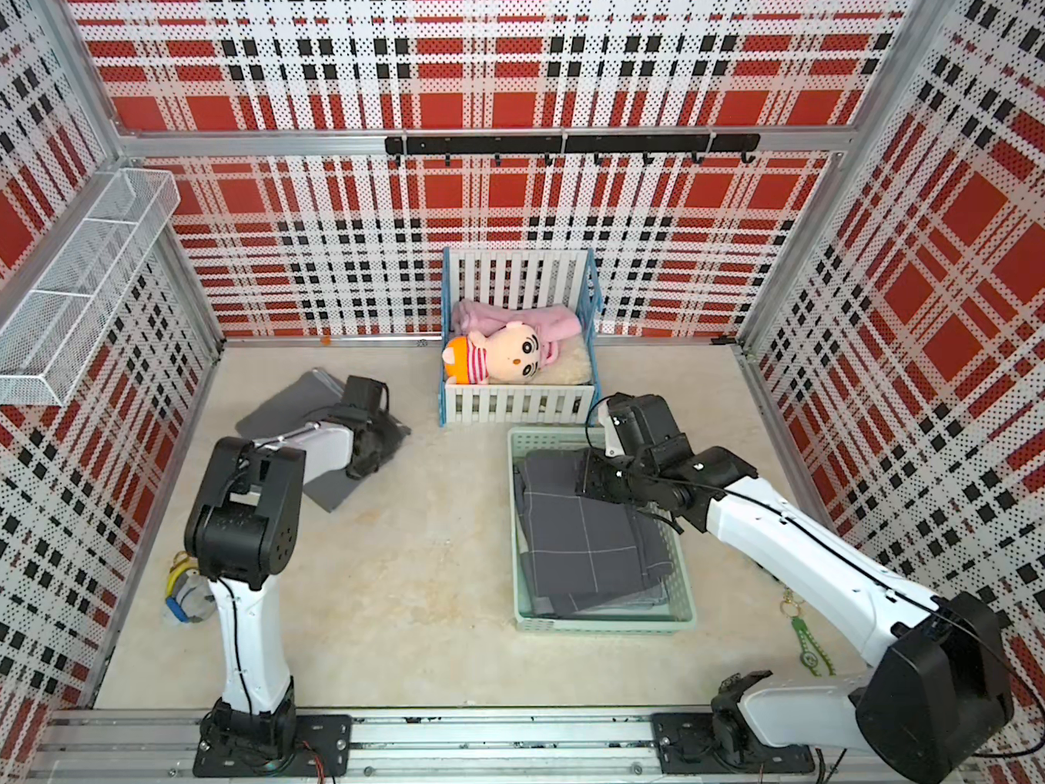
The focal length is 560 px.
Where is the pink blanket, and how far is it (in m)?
(468, 317), 1.077 m
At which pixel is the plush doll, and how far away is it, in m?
(514, 352), 1.016 m
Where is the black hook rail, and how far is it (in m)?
(547, 145), 0.901 m
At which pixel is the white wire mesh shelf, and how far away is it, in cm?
(39, 354), 69.9 cm
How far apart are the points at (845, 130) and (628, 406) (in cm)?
67.1
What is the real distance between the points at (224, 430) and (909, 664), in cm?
103.9
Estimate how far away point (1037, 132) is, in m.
0.651
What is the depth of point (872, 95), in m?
0.869
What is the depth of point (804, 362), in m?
1.091
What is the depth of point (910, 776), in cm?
43.3
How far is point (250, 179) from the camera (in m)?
0.987
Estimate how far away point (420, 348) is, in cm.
125.4
